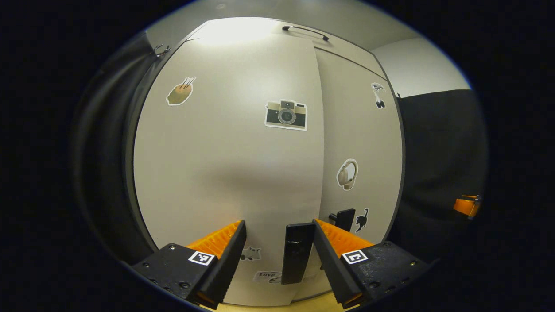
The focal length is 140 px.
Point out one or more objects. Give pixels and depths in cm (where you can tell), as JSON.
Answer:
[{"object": "black cat sticker", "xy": [362, 220], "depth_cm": 20.2}, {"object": "long handle", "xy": [314, 32]}, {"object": "small brown sticker", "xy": [180, 92], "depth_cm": 12.3}, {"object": "earmuff sticker", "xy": [347, 174], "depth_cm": 19.1}, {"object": "shoe cabinet", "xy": [225, 166], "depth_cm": 12.9}]

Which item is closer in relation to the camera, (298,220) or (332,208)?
(298,220)

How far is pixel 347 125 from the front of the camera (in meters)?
0.195

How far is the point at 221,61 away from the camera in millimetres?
133

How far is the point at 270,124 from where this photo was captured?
138mm

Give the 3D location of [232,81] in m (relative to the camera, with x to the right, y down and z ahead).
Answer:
(-0.051, -0.095, 0.134)

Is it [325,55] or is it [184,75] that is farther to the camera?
[325,55]

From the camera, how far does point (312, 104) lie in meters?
0.148

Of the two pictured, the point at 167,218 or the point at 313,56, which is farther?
the point at 313,56

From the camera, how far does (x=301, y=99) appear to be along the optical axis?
0.146 metres

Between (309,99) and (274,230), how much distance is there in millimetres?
170

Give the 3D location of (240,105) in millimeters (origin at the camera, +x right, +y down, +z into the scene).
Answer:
(-38, -60, 134)

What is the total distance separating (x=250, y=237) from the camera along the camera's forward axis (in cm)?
12.8

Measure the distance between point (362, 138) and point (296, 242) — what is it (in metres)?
0.199

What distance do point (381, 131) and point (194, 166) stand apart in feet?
1.002

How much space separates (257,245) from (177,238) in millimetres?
103

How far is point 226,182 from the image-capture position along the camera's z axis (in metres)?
0.128

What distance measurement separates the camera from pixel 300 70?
149 millimetres
